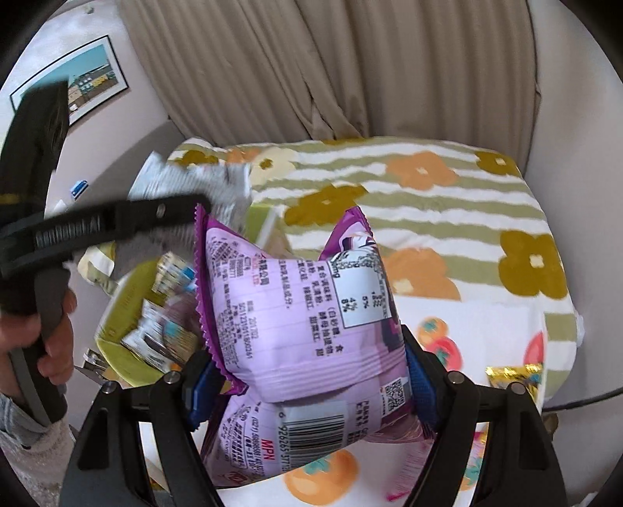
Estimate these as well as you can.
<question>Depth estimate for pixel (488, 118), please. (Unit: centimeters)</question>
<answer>It's about 80.6 centimeters away.</answer>
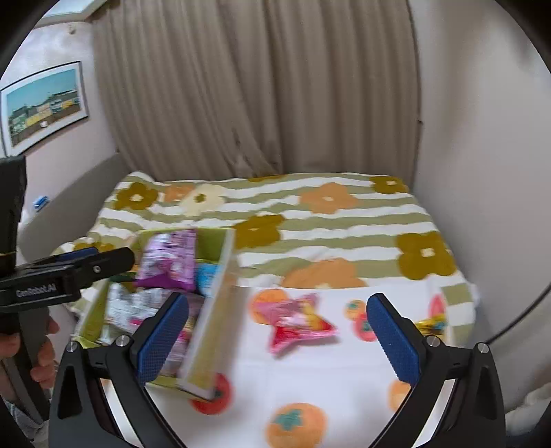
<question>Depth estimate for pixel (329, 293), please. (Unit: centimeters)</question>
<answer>It's about 41.2 centimeters away.</answer>
